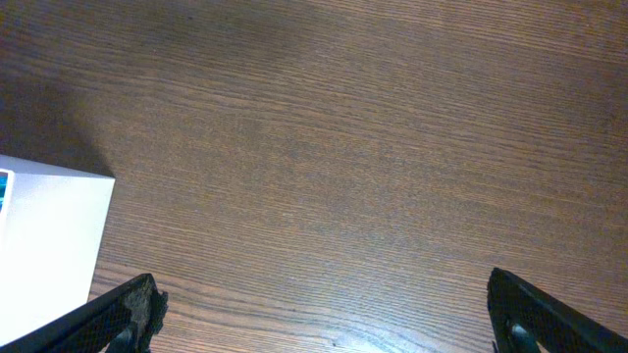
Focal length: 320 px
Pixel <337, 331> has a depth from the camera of 10.1 inches.
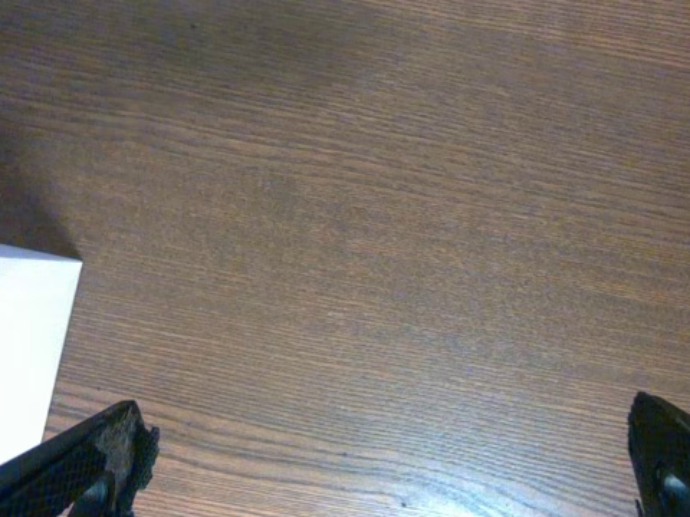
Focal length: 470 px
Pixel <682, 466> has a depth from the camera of 2.9 inches.
